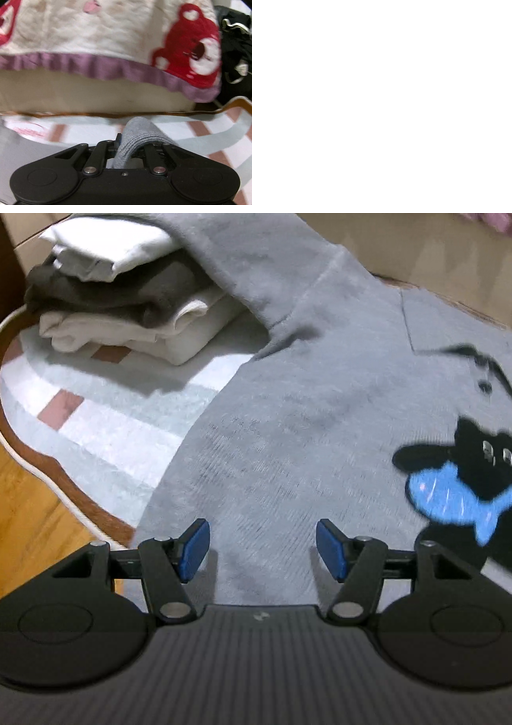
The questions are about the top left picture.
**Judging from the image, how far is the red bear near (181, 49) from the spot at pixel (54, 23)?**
33.0 cm

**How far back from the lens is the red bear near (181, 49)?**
23.7 cm

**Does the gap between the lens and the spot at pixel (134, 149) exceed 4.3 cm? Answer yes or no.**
Yes

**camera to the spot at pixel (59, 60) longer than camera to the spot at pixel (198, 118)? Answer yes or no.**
No

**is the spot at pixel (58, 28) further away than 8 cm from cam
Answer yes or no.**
Yes

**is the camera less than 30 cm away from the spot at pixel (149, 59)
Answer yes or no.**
Yes

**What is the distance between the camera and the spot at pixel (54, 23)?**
19.6 cm

